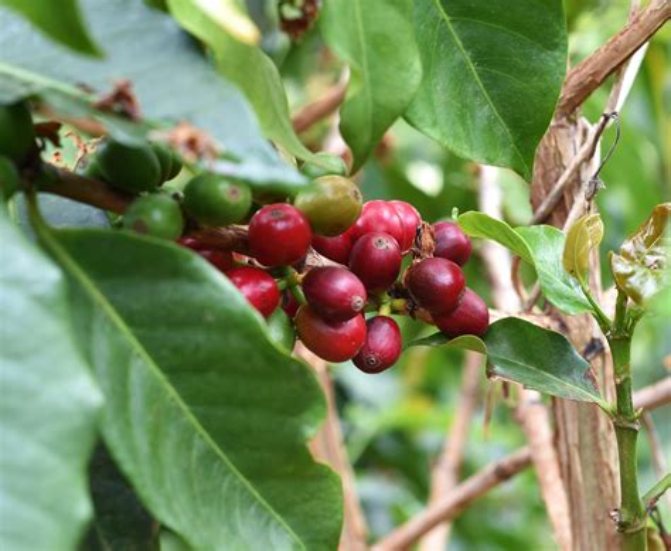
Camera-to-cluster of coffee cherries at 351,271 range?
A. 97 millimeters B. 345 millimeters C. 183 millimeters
B
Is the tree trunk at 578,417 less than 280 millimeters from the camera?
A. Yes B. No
B
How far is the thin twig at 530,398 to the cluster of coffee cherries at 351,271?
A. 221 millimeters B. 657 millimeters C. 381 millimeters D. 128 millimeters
A
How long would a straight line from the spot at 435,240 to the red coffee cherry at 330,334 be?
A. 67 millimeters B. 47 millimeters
B
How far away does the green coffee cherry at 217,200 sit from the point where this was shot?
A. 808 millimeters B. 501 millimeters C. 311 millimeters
C
